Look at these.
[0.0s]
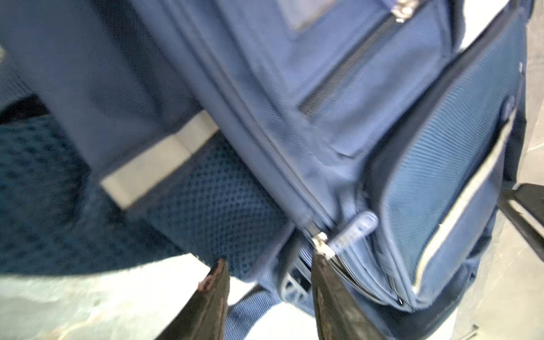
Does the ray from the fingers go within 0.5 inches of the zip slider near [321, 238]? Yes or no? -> no
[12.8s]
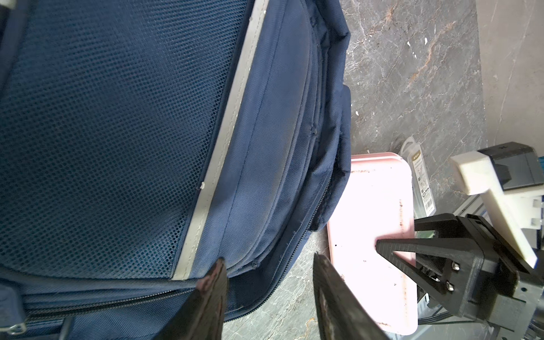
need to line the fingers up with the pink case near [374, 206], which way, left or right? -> right
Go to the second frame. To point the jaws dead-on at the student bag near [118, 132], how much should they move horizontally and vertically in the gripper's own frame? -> left by 3.0 inches, then up by 2.2 inches
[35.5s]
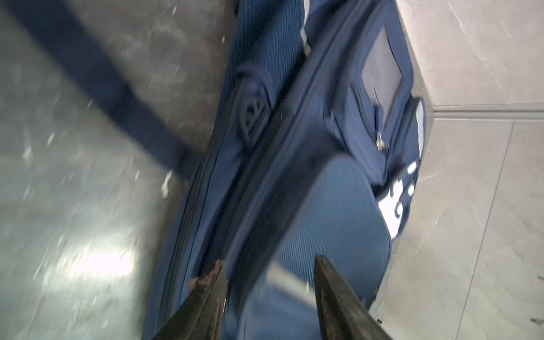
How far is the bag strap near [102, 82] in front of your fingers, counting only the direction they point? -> 2.9 inches
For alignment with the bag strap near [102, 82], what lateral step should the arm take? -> left by 4.3 inches
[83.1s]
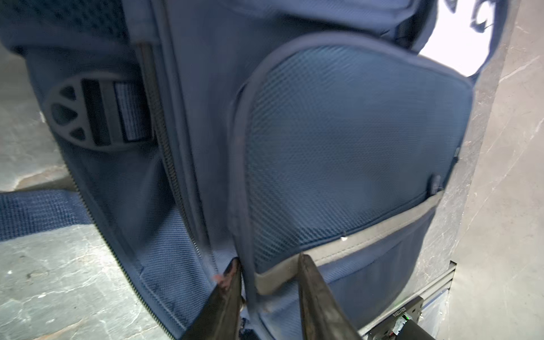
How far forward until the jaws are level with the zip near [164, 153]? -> 0.6 inches
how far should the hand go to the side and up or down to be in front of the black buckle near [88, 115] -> left by 3.4 inches, then up by 2.6 inches
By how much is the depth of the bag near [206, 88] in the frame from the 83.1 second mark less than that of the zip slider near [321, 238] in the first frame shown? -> 1.0 inches
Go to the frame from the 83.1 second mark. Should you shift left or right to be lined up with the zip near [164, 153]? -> left
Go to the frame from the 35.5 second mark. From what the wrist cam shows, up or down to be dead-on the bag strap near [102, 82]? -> up
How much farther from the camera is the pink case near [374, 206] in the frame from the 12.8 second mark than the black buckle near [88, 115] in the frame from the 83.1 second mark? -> 4.5 inches
